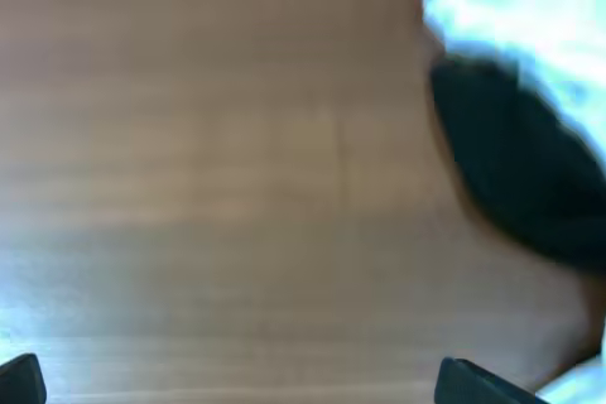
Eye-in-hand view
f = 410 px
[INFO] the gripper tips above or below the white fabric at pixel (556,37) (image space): below
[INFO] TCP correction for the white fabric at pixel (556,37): 27.3 centimetres to the right / 7.4 centimetres up
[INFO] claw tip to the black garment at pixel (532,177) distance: 30.3 centimetres
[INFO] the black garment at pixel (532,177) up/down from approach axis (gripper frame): 2.1 centimetres down
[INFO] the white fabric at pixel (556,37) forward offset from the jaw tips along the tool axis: 33.0 centimetres
